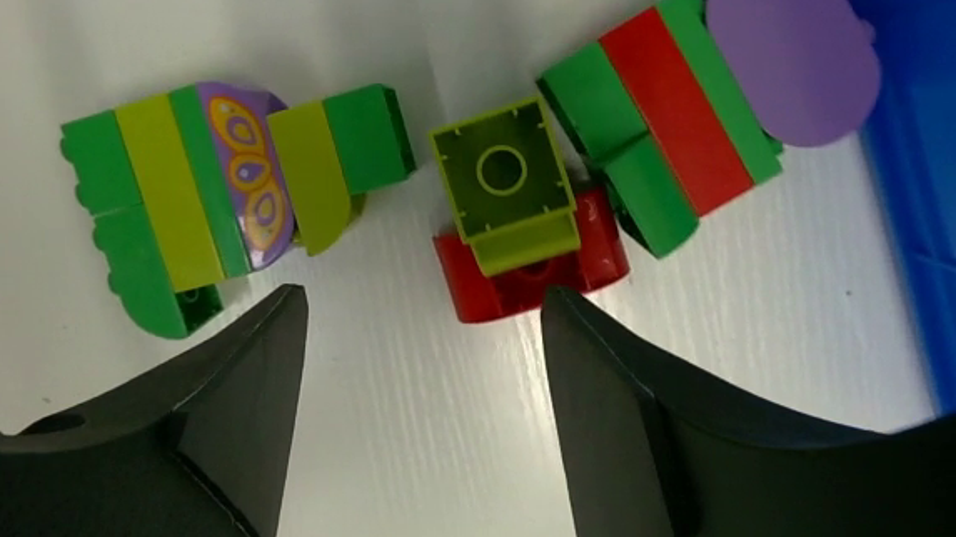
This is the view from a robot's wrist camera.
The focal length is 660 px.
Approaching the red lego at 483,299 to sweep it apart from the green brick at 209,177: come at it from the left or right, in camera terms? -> left
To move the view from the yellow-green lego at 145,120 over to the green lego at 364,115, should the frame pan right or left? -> right
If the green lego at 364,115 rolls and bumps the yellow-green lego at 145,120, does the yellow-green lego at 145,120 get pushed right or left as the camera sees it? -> left
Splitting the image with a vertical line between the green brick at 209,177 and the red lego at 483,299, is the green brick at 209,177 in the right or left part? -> left
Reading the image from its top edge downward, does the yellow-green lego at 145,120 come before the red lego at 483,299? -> yes
